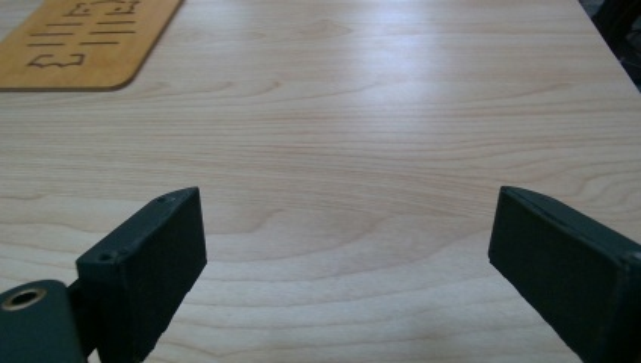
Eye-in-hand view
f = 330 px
So how far away from us is the table at (378,114) in this picture (cm)? Round it. Write "missing" for anything that's not in the picture.
20 cm.

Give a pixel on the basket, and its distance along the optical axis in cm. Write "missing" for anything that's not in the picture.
missing

Camera distance of the point at (241,159) (cm)? Round it.
18 cm.

is the point at (386,244) further away than 7.7 cm from cam
Yes.

